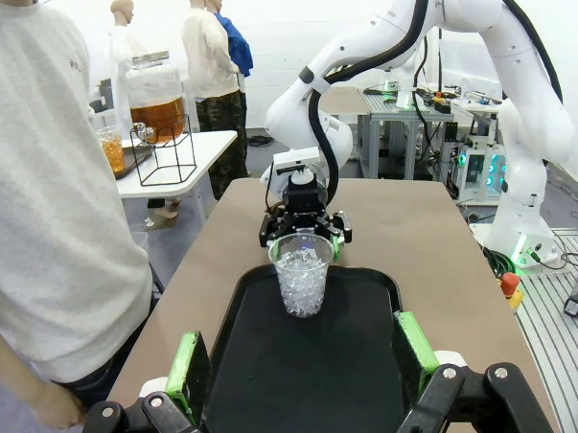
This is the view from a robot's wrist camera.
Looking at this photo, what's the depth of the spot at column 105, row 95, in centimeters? Approximately 355.2 centimeters
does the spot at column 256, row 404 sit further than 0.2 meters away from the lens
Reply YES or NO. YES
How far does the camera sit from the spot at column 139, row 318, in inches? Approximately 22.2 inches
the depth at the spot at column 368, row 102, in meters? Approximately 2.558 meters
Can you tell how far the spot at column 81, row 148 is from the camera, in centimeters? Approximately 45.3 centimeters
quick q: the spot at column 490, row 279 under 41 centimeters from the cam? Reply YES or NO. NO
